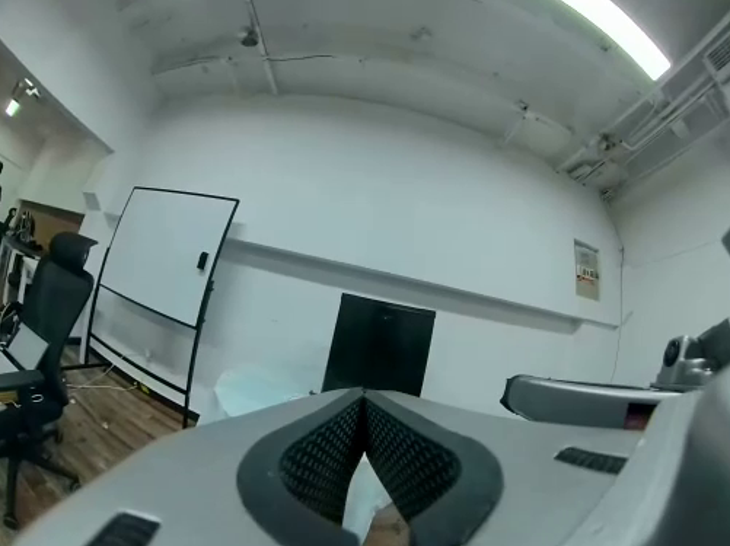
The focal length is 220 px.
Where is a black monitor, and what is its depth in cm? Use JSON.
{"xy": [381, 348], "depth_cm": 85.1}
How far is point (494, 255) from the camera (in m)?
1.494
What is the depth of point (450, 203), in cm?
155.4
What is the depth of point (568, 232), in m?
1.587
